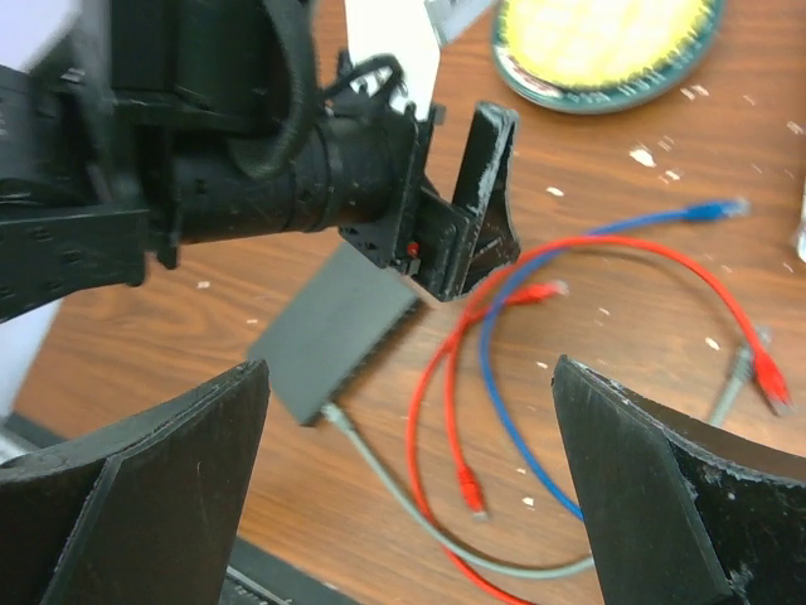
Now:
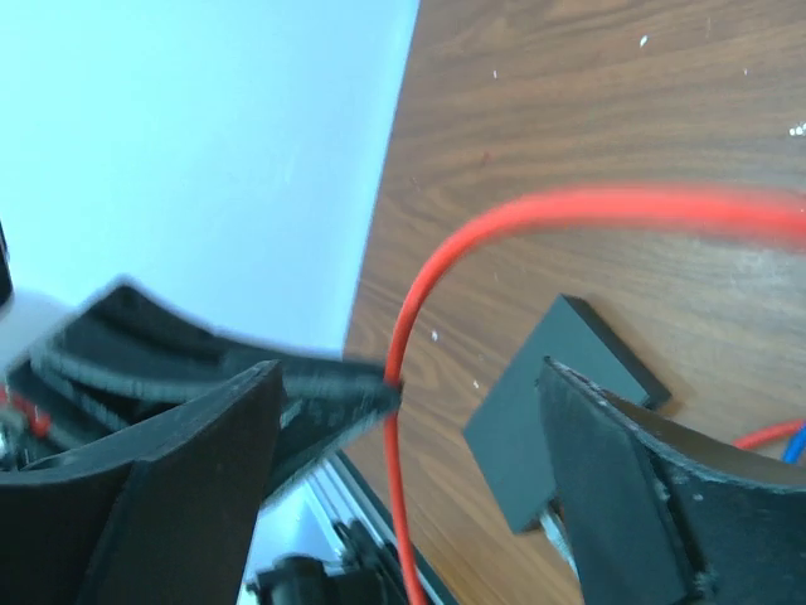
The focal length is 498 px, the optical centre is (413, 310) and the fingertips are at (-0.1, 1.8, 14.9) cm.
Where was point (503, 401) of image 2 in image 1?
[291, 321]
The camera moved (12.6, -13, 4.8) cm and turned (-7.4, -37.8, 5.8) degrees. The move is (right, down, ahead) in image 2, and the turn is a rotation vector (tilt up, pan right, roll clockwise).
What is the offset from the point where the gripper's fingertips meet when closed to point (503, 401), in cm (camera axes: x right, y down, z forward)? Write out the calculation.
Same point in image 1: (291, 321)
Lens distortion: small
Without the rotation = (291, 321) rotated by (7.4, 37.8, -5.8) degrees = (634, 248)
Parallax in y = 248 − 401 = -153 px
Pixels from centre = 248 − 310 = -62 px
Depth = (focal length × move down − pixels from centre × move ahead) / parallax = (498 × (-13) − (-62) × 4.8) / (-153) = (-6474 − (-297.6)) / (-153) = -6176.4 / (-153) = 40.4 cm
Right of the camera = (x − centre x) × depth / focal length = (503 − 413) × 40.4 / 498 = 7.3 cm
Down from the camera = (y − centre y) × depth / focal length = (401 − 310) × 40.4 / 498 = 7.4 cm
Offset = (right, down, depth) − fingertips = (7.3, 7.4, 40.4) − (-0.1, 1.8, 14.9) = (7.4, 5.6, 25.5) cm
Between the fingers? no
